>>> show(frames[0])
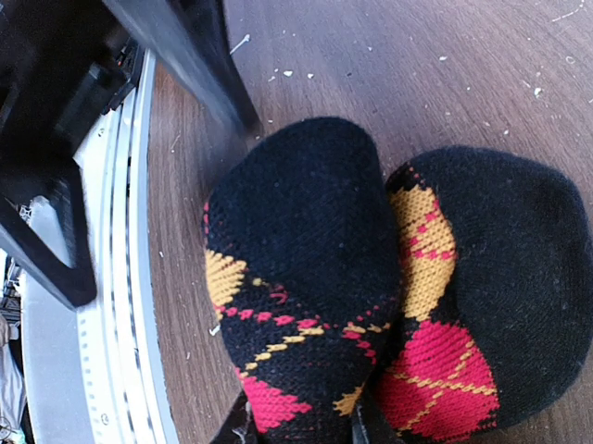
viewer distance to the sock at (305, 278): 6.7 centimetres
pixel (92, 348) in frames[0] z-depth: 21.0 centimetres
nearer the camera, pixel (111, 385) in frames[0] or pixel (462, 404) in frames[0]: pixel (462, 404) in frames[0]
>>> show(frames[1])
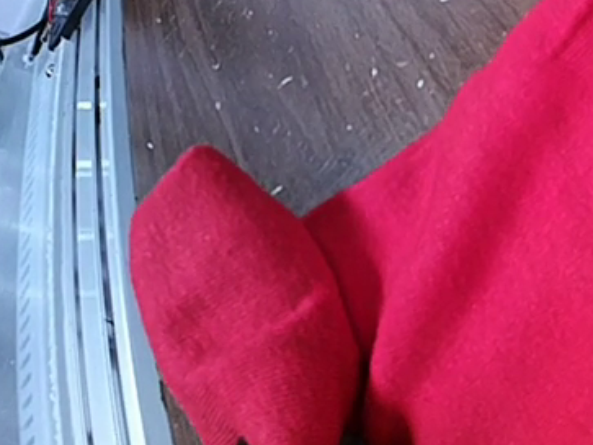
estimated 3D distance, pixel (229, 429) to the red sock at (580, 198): 6.4 centimetres
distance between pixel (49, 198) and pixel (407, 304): 24.8 centimetres
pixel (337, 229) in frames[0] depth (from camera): 6.6 centimetres
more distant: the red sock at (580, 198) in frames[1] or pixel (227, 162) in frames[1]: pixel (227, 162) in frames[1]
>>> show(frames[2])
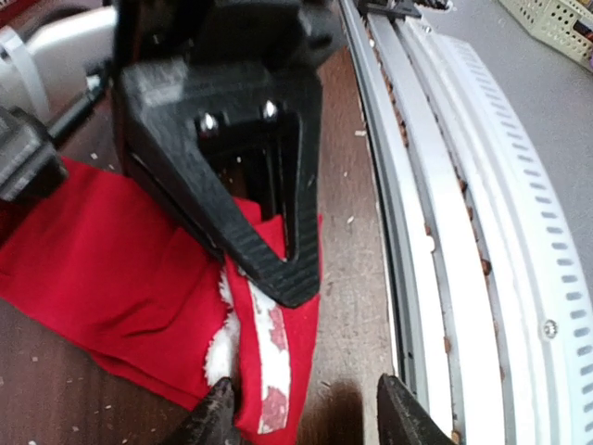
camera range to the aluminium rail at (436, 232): 14.6 centimetres
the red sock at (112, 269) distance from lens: 11.2 centimetres
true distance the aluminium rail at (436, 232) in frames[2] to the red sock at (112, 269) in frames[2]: 15.0 centimetres
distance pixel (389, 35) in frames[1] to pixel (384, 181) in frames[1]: 4.0 centimetres
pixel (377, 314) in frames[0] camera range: 6.7 centimetres
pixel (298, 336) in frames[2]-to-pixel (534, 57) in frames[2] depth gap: 18.8 centimetres
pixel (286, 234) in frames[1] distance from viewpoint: 9.9 centimetres
